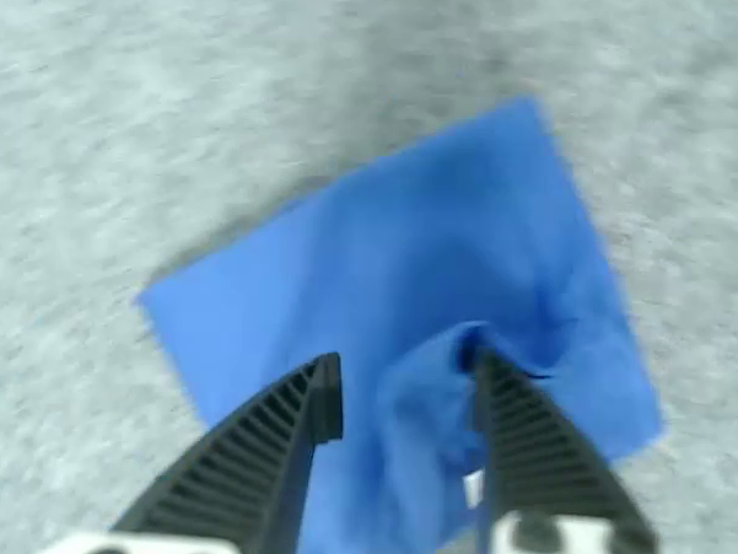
The scene depth at the spot at pixel (378, 213) is 0.219 m.
The scene depth at the spot at pixel (128, 268) is 0.235 m.
The scene depth at the spot at pixel (521, 354) is 0.213 m.
The scene depth at the spot at pixel (636, 385) is 0.214 m.
The scene depth at the spot at pixel (549, 410) is 0.104 m.
The scene depth at the spot at pixel (585, 14) is 0.215 m.
